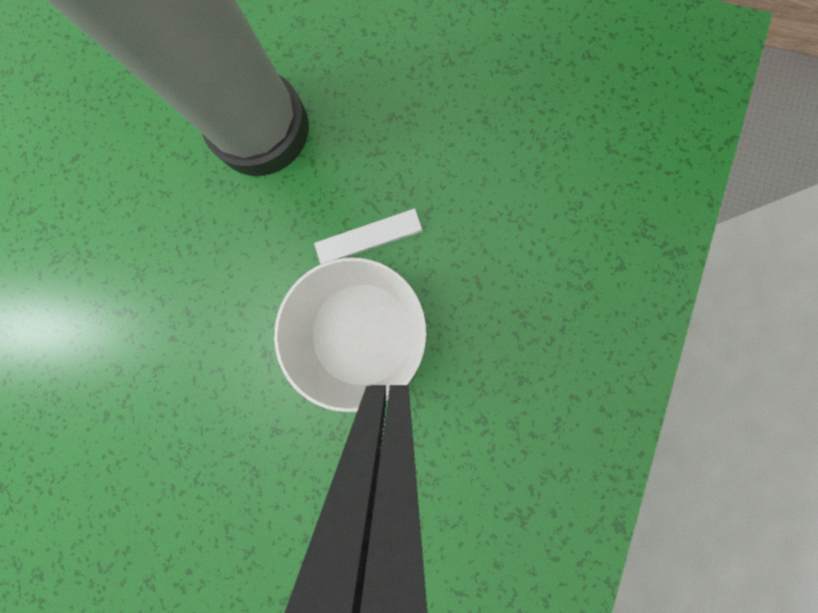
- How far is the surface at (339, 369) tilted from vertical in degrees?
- About 90°
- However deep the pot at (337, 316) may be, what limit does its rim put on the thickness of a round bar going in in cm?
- About 10 cm
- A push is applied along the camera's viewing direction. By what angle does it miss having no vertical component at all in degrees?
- About 83°
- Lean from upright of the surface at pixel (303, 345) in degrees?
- About 22°
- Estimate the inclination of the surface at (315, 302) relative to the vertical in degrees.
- About 23°
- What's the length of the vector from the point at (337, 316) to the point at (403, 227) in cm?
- About 9 cm
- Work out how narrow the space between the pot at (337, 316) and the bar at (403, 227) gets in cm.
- About 2 cm
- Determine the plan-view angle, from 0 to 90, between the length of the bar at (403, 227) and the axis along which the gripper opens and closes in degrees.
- About 18°
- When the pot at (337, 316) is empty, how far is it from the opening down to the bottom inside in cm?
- About 4 cm
